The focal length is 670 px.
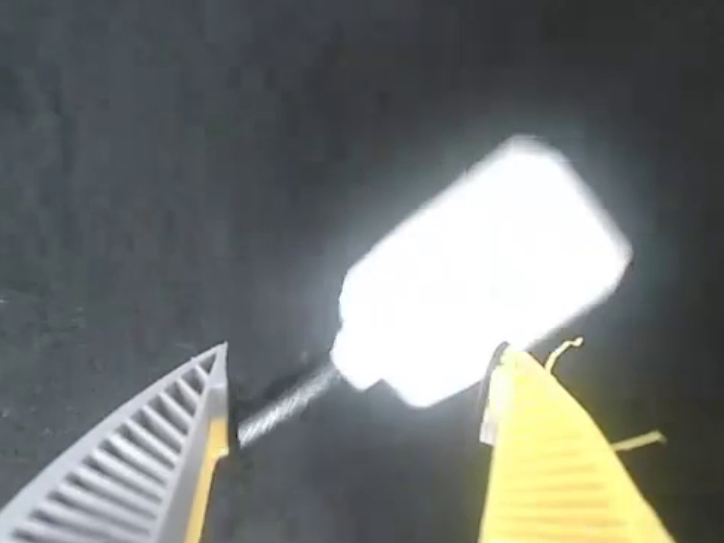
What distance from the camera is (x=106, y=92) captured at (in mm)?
131

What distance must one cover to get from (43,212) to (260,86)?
0.053 meters

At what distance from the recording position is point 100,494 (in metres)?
0.086

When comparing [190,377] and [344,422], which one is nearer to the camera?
[190,377]

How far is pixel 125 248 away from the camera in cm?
14.1

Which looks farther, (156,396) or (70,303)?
(70,303)

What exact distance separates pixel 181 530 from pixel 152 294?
0.066 meters

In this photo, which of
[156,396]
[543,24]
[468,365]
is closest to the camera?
[156,396]

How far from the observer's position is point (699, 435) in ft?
0.549

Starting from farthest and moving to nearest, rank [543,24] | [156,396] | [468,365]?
[468,365] > [543,24] > [156,396]

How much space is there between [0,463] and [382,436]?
9.1cm

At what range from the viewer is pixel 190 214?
5.51 inches

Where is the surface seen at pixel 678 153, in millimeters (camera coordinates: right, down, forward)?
(65, -24, 147)

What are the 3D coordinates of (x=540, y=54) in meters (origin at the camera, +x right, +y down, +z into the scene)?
(0.035, -0.043, 0.138)

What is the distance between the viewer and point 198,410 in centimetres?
10.4

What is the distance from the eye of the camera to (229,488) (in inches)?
6.40

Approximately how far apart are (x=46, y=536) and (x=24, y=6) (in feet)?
0.325

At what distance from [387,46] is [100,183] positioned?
0.065 metres

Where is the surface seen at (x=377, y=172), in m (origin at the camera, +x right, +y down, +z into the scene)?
(0.003, -0.021, 0.141)

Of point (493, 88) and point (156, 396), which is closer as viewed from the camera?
point (156, 396)

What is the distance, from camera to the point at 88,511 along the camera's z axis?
0.274 ft

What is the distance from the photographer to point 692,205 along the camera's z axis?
0.493 feet

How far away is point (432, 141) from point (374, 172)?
13 mm
